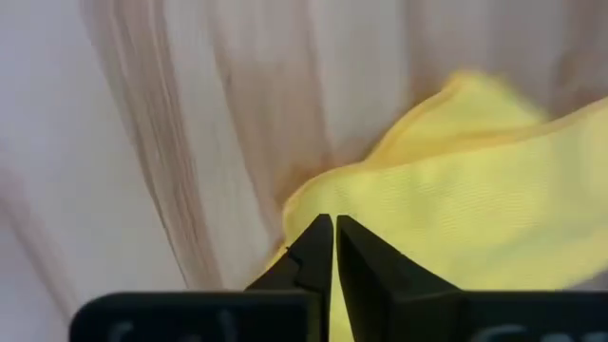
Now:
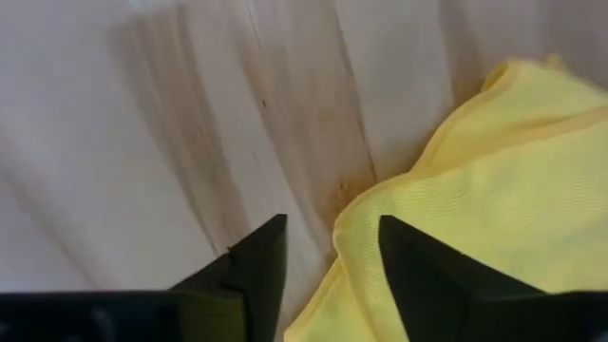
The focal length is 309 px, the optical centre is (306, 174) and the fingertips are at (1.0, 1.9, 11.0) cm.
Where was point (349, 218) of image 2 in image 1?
[301, 200]
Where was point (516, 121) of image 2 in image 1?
[458, 130]
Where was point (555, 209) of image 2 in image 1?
[489, 212]
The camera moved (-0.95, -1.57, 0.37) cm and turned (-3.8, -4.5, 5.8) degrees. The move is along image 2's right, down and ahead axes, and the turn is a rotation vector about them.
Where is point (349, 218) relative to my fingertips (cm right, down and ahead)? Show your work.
Match in image 1: (301, 200)
Lens distortion: small
Corrected for the turn = (301, 200) rotated by (3.8, 4.5, -5.8) degrees = (327, 179)
Disparity in y = 179 - 218 = -39 px
Pixels from centre = 179 - 174 = 5 px
Depth = (focal length · move down - pixels from centre · move ahead) / disparity = (309 · (-1.57) - 5 · 0.37) / (-39) = (-485.13 - 1.85) / (-39) = -486.98 / (-39) = 12.5 cm
Right of the camera = (x - centre x) · depth / focal length = (349 - 306) · 12.5 / 309 = 1.7 cm
Down from the camera = (y - centre y) · depth / focal length = (218 - 174) · 12.5 / 309 = 1.8 cm
From the fingertips = (right, down, depth) - fingertips = (1.7, 1.8, 12.5) - (1.0, 1.9, 11.0) = (0.7, -0.1, 1.5) cm
Would closing now pinch that exact spot? maybe
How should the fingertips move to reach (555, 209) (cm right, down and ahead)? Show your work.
Match in image 1: (489, 212)
Lens distortion: small
Corrected for the turn = (489, 212) rotated by (3.8, 4.5, -5.8) degrees = (525, 172)
Disparity in y = 172 - 209 = -37 px
Pixels from centre = 172 - 174 = -2 px
Depth = (focal length · move down - pixels from centre · move ahead) / disparity = (309 · (-1.57) - (-2) · 0.37) / (-37) = (-485.13 - (-0.74)) / (-37) = -484.39 / (-37) = 13.1 cm
Right of the camera = (x - centre x) · depth / focal length = (555 - 306) · 13.1 / 309 = 10.6 cm
Down from the camera = (y - centre y) · depth / focal length = (209 - 174) · 13.1 / 309 = 1.5 cm
From the fingertips = (right, down, depth) - fingertips = (10.6, 1.5, 13.1) - (1.0, 1.9, 11.0) = (9.6, -0.4, 2.1) cm
Would closing now pinch that exact spot? no
